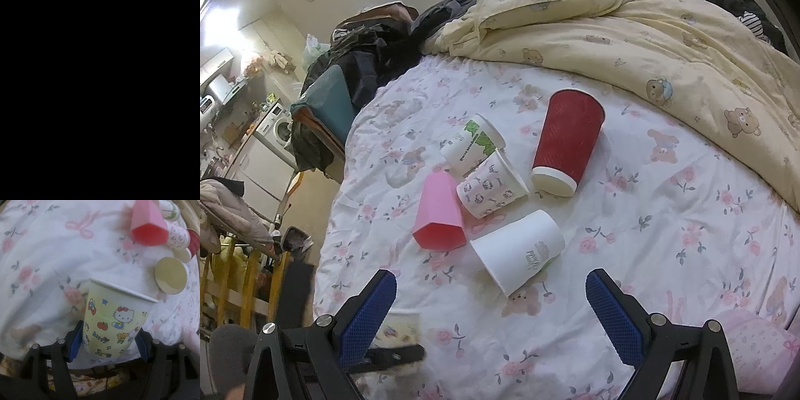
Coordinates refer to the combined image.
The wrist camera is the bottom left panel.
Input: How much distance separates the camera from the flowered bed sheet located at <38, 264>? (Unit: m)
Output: Depth: 0.090 meters.
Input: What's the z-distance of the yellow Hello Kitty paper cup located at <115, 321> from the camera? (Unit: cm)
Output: 6.8 centimeters from the camera.
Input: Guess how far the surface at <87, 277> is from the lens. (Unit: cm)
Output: That's 12.0 centimeters.
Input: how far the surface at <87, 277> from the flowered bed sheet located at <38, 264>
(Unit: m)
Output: That's roughly 0.066 meters.
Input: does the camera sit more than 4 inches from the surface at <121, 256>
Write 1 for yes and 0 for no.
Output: 1
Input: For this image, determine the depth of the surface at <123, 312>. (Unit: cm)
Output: The camera is 6.5 centimeters from the surface at <123, 312>.
